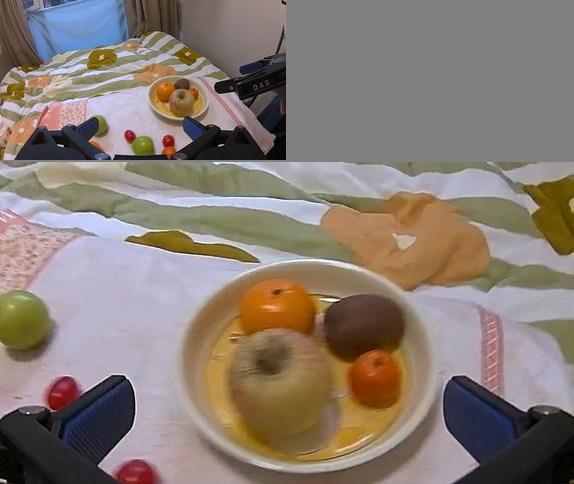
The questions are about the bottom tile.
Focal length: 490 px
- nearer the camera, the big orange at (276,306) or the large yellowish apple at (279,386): The large yellowish apple.
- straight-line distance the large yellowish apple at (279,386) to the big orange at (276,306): 83 millimetres.
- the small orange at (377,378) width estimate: 39 millimetres.
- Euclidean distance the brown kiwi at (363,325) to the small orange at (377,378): 47 millimetres.
